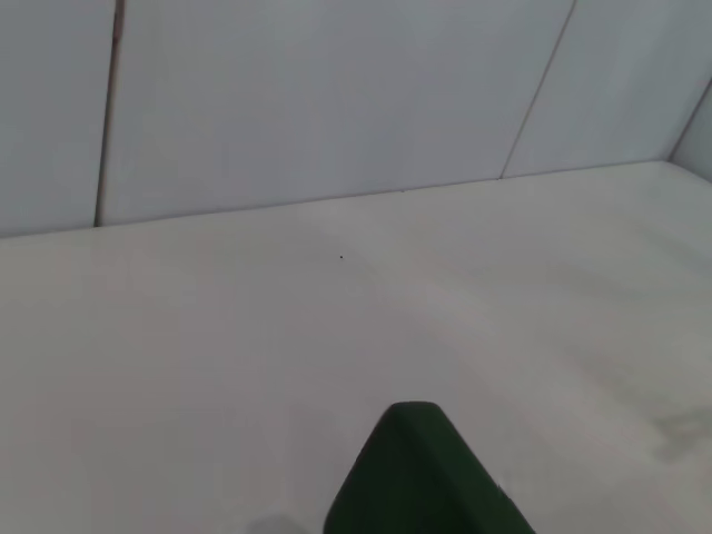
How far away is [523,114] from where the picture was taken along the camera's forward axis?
23.99 inches

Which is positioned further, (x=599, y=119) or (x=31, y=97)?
(x=599, y=119)

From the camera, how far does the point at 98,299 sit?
0.341 meters

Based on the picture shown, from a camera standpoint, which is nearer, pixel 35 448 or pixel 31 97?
pixel 35 448

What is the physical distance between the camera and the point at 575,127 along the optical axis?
685 millimetres

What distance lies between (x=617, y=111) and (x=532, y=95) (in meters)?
0.175

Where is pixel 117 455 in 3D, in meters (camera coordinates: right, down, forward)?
(-0.089, 0.072, 0.265)

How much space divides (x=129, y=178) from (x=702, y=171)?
0.748 meters

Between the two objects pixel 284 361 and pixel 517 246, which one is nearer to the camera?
pixel 284 361

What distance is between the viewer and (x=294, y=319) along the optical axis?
1.217 ft

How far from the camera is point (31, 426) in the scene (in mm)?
265

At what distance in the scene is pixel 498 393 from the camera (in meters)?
0.365

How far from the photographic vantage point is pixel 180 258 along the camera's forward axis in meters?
0.391

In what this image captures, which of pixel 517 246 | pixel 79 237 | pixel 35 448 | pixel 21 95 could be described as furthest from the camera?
pixel 517 246

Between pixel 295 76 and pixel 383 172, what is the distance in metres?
0.134

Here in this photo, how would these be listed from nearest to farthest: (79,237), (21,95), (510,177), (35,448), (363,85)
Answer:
1. (35,448)
2. (21,95)
3. (79,237)
4. (363,85)
5. (510,177)

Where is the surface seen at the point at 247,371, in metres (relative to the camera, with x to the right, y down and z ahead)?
(-0.049, 0.049, 0.326)

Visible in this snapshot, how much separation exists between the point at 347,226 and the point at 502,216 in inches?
6.37

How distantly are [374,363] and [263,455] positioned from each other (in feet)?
0.306

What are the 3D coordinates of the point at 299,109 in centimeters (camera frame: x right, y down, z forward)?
(-3.1, -10.3, 43.6)

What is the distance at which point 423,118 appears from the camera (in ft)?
1.714

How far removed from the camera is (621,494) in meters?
0.324

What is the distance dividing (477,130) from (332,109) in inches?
6.87
